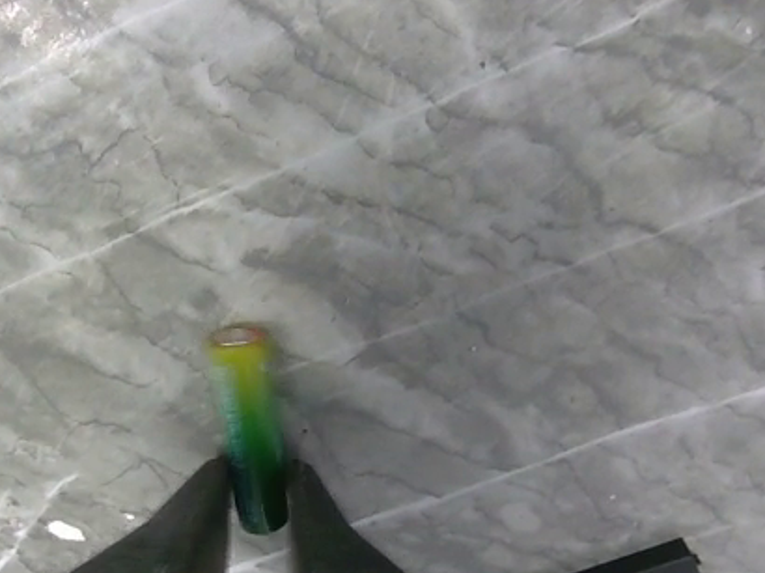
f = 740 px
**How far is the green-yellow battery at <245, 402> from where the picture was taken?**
13.5 centimeters.

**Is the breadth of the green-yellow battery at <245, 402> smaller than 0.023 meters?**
Yep.

